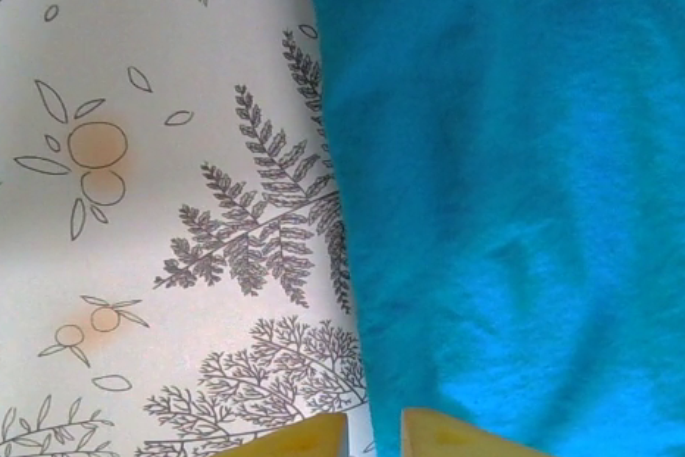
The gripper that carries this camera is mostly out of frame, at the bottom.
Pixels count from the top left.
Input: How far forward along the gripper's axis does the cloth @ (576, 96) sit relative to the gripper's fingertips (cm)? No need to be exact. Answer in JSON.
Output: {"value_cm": 8}
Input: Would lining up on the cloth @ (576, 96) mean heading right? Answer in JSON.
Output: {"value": true}
